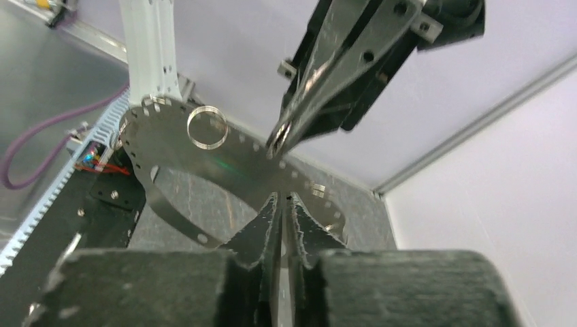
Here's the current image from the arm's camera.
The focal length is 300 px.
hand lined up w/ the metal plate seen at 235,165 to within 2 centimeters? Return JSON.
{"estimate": false}
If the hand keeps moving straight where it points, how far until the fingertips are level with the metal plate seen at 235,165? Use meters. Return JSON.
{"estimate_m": 0.029}
